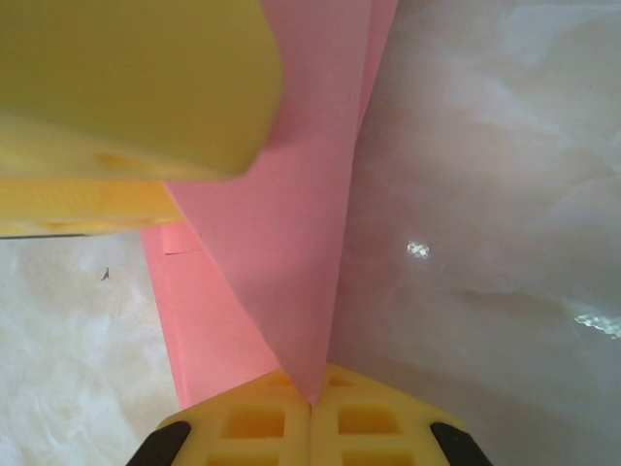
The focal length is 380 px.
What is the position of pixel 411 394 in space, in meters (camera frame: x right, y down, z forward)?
(0.025, 0.038, 0.093)

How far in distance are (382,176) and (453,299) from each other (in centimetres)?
3.5

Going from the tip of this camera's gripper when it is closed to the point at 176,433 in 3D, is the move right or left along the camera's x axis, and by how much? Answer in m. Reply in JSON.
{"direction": "left", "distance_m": 0.022}

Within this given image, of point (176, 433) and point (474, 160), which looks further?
point (474, 160)

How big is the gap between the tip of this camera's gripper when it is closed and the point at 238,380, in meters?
0.028

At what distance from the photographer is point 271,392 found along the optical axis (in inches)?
2.91

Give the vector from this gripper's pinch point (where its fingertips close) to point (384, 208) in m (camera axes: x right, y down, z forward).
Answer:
(0.018, -0.043, 0.004)

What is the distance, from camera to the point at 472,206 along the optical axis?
0.294 ft

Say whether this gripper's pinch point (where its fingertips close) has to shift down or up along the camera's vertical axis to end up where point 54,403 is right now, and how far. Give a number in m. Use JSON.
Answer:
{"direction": "down", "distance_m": 0.027}

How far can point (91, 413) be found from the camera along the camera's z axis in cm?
13.4

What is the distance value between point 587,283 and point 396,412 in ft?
0.165

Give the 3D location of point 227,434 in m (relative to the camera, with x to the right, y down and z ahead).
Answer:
(-0.014, 0.034, 0.066)

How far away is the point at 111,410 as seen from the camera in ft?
0.428

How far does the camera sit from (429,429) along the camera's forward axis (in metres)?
0.061

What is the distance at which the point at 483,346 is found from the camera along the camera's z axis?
0.087 m

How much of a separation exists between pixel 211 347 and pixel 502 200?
0.291ft

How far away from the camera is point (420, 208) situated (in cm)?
9.4

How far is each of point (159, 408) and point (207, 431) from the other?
7.3 cm

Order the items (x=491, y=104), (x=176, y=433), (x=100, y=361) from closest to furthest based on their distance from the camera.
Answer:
1. (x=176, y=433)
2. (x=491, y=104)
3. (x=100, y=361)

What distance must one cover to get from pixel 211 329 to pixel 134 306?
0.109 feet

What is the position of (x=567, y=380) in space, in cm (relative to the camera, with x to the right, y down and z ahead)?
(5.5, 3.1, 8.1)

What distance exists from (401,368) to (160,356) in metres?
0.077

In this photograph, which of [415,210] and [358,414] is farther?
[415,210]

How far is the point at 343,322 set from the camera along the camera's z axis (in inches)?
3.93

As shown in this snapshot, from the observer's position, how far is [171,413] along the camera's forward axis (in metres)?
0.121

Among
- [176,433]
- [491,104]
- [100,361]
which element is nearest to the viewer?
[176,433]

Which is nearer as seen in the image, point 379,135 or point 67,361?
point 379,135
